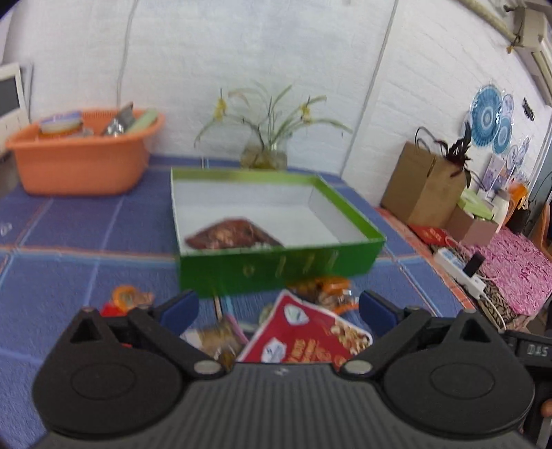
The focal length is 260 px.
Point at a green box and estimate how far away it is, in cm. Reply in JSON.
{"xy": [324, 236], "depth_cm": 44.8}
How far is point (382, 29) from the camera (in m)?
0.530
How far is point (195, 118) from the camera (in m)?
0.566
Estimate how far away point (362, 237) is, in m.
0.393
